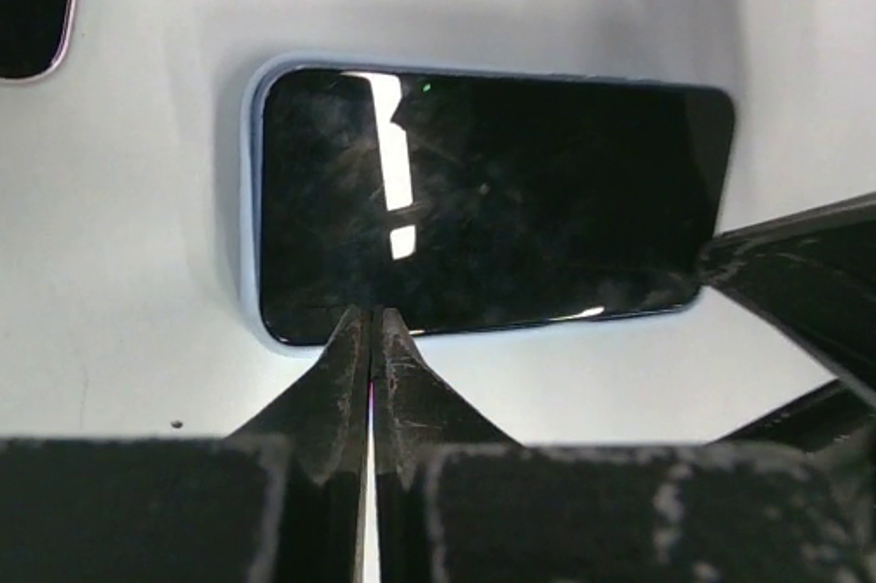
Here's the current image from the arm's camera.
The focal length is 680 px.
Prompt: Tell me how far into the scene the phone seen at column 462, row 199 sits, measured from the camera. [meters] Number only.
Response: 0.185

Prompt: Tell me how wide the phone seen at column 462, row 199 is. [meters] Number only.
Response: 0.071

